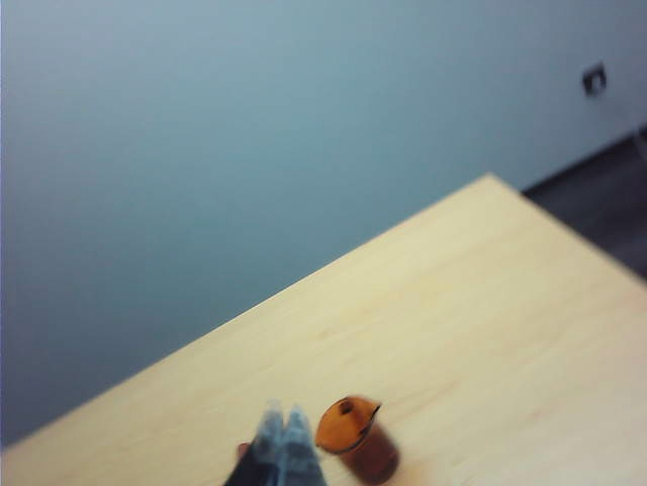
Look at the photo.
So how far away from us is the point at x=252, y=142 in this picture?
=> 5.6 feet
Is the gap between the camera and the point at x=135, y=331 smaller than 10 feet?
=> yes
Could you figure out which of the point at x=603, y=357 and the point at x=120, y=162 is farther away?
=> the point at x=120, y=162
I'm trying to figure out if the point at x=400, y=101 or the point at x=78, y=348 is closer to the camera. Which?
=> the point at x=400, y=101
